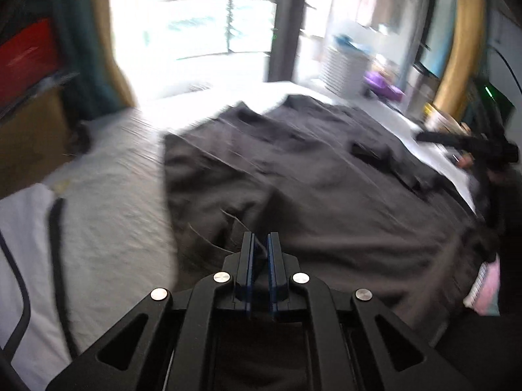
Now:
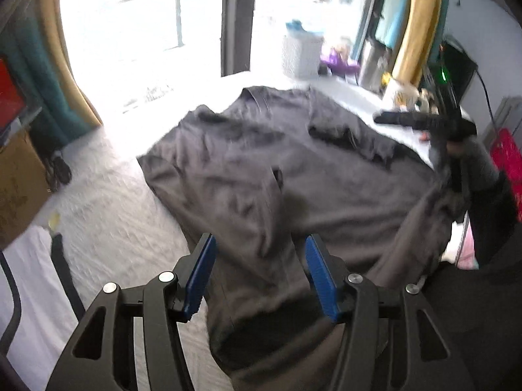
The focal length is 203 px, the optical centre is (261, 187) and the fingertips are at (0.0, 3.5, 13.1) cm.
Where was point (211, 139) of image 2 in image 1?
[244, 136]
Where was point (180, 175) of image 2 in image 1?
[203, 166]
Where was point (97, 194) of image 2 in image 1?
[114, 169]
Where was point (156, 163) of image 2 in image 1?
[181, 150]
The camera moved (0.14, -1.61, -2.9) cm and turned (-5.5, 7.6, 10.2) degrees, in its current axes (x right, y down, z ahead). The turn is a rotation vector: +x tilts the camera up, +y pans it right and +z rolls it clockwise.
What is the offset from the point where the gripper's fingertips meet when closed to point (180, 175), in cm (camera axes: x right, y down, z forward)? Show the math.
Same point in image 1: (203, 166)
Lens distortion: small
Corrected for the turn = (203, 166) rotated by (5.5, -7.6, -10.2) degrees = (167, 158)
Disparity in y = 158 - 175 = -17 px
Pixels from centre = 158 - 187 = -29 px
Depth = (focal length * move down - pixels from centre * move ahead) / disparity = (203 * (-1.61) - (-29) * (-2.9)) / (-17) = (-326.83 - 84.1) / (-17) = -410.93 / (-17) = 24.2 cm
Right of the camera: about -10.3 cm
Down from the camera: about -1.6 cm
Offset = (right, down, depth) - fingertips = (-10.3, -1.6, 24.2) - (0.0, 3.5, 13.1) = (-10.3, -5.1, 11.1) cm
Between the fingers? no
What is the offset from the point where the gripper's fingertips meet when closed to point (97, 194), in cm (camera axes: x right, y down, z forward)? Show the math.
Same point in image 1: (114, 169)
Lens distortion: too large to triangulate
Depth by eye: about 22.8 cm
Right of the camera: about -24.4 cm
Down from the camera: about 0.9 cm
Offset = (right, down, depth) - fingertips = (-24.4, 0.9, 22.8) - (0.0, 3.5, 13.1) = (-24.4, -2.6, 9.7) cm
Between the fingers? no
